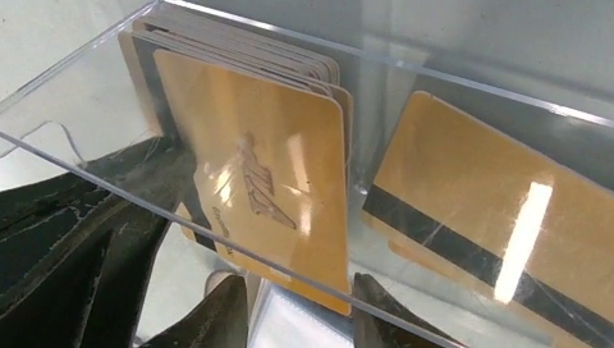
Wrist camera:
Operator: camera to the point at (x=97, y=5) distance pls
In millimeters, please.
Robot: The depth is 174 millimeters.
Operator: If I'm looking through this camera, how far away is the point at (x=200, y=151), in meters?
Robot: It's about 0.143 meters away.
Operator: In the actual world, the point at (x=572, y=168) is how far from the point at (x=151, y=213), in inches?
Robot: Straight line: 4.1 inches.
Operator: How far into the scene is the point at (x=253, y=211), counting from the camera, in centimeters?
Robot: 14.5 centimeters or so.
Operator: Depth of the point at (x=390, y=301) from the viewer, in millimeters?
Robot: That's 117 millimeters.
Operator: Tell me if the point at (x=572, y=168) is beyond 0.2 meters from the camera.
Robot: no
